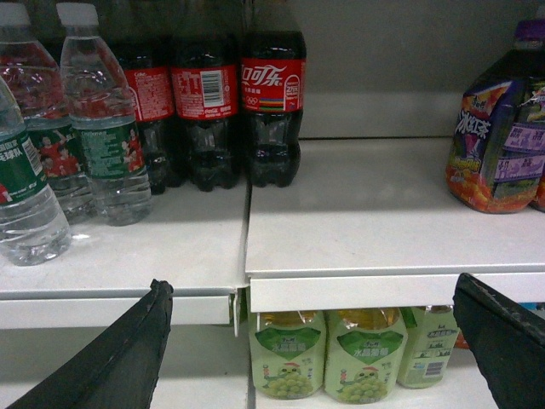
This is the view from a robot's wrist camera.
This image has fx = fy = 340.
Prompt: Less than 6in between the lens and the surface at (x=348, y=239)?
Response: no

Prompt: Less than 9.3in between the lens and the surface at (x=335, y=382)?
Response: no

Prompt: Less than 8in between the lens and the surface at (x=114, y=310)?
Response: no

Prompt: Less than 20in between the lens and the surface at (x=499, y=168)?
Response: yes

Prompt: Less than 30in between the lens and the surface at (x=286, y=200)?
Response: yes

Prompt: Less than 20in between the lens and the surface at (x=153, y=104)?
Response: yes

